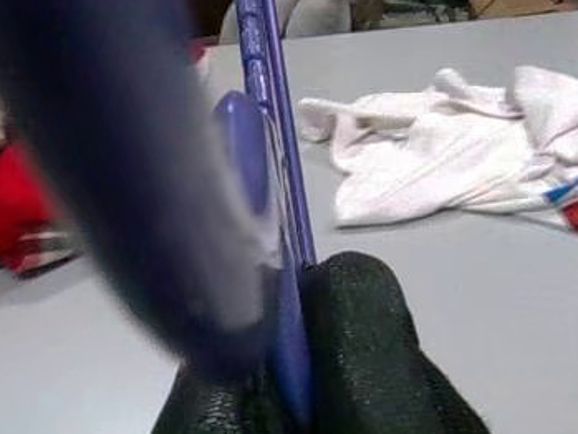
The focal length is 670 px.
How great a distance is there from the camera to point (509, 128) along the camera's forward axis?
49.6 cm

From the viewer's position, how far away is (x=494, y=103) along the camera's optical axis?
1.766 ft

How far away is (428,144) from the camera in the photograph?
48.7cm

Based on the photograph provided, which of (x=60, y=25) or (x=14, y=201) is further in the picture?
(x=14, y=201)

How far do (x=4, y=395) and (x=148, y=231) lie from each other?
0.283 meters

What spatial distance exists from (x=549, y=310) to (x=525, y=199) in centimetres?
10.3

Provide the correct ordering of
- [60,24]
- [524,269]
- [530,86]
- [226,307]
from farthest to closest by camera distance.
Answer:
[530,86], [524,269], [226,307], [60,24]

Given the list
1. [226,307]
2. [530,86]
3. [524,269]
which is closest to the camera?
[226,307]

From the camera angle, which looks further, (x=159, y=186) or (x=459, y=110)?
(x=459, y=110)

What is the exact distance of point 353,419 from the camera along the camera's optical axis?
0.207 ft

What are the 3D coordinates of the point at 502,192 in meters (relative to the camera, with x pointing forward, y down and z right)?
(0.421, -0.015, 0.131)

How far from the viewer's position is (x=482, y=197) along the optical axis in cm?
41.8

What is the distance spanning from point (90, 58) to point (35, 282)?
0.370 metres

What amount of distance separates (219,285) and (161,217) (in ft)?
0.036

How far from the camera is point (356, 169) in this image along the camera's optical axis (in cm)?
47.0

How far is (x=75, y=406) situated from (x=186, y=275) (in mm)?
255

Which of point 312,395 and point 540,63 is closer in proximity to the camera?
point 312,395

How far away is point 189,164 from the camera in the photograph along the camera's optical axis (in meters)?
0.063

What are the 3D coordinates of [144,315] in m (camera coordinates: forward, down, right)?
(0.067, 0.010, -0.015)

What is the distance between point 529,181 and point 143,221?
1.330 ft

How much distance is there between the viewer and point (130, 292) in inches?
2.57

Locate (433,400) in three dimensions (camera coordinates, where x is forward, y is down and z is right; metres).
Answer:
(0.065, 0.018, 0.014)

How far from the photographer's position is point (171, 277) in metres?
0.065
